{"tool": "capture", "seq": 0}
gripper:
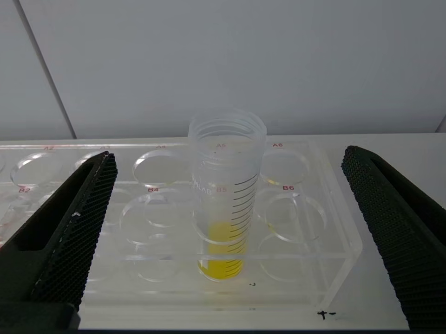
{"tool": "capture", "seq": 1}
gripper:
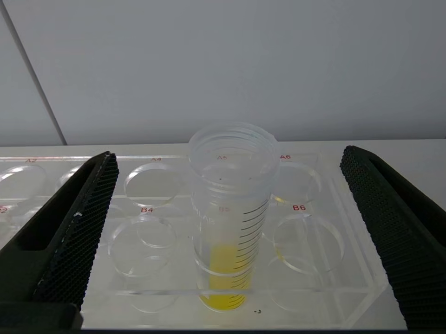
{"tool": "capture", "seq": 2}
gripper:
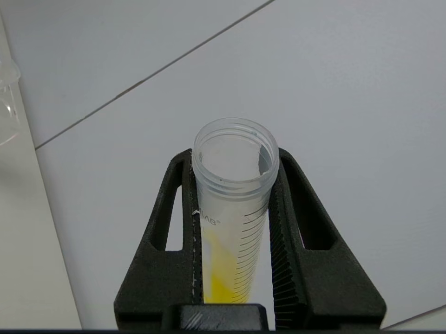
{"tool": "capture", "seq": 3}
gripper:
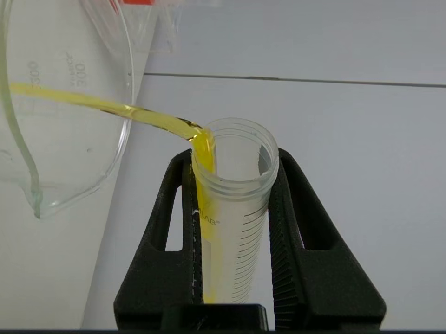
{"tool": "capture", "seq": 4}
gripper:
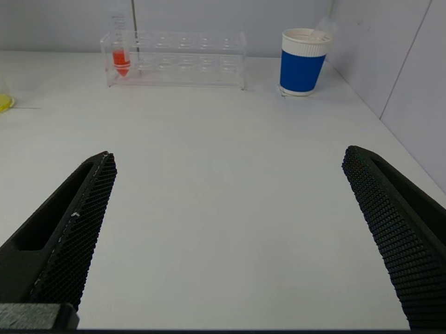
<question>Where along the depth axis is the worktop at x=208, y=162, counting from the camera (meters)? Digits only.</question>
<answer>0.356</answer>
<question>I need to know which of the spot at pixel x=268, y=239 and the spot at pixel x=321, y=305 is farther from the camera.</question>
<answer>spot at pixel x=268, y=239</answer>
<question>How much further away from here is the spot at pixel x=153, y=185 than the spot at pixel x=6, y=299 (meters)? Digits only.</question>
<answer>0.258</answer>
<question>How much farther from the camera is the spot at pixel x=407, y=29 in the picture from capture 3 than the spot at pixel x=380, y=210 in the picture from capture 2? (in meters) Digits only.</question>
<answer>0.122</answer>
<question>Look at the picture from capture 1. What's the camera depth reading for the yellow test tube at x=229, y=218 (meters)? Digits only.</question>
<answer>0.101</answer>
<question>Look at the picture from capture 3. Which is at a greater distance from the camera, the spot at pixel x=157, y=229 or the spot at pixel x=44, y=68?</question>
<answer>spot at pixel x=44, y=68</answer>
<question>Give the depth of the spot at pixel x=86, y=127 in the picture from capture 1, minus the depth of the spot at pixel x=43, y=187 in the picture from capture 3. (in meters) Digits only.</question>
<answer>0.055</answer>
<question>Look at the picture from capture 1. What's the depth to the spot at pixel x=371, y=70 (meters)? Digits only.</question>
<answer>0.270</answer>
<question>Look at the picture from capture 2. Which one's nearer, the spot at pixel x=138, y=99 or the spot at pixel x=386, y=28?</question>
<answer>spot at pixel x=386, y=28</answer>
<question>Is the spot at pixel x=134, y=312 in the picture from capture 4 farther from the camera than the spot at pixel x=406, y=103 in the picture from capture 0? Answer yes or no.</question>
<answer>No.</answer>
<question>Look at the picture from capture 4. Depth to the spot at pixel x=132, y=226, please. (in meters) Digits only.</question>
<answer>0.273</answer>
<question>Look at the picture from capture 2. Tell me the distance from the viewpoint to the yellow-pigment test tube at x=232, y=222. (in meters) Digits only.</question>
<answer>0.116</answer>
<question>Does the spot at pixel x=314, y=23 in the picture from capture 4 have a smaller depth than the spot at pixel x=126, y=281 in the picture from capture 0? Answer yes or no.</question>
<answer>No.</answer>
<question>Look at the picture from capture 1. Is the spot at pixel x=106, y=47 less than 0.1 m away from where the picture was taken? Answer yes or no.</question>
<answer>No.</answer>
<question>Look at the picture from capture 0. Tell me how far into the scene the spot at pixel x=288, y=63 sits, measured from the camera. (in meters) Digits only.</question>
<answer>0.280</answer>
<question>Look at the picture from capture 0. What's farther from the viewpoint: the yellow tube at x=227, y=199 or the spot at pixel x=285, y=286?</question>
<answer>spot at pixel x=285, y=286</answer>
